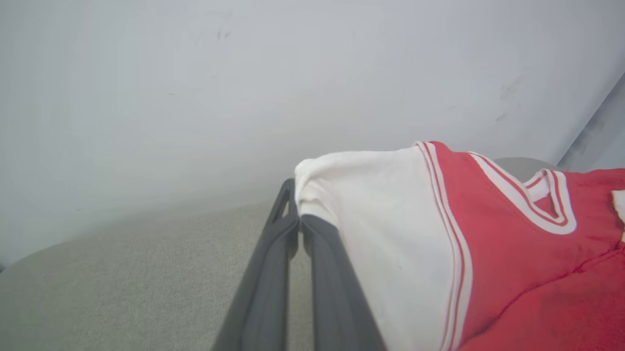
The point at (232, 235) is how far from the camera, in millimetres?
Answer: It's 365 millimetres away.
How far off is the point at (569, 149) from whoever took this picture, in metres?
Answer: Its depth is about 0.830 metres.
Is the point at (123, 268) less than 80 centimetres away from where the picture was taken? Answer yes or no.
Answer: yes
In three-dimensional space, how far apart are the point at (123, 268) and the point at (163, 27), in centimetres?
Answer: I get 36.3 centimetres.
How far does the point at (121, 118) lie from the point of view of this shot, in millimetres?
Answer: Roughly 422 millimetres.
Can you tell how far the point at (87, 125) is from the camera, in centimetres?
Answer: I'd estimate 41.3 centimetres.
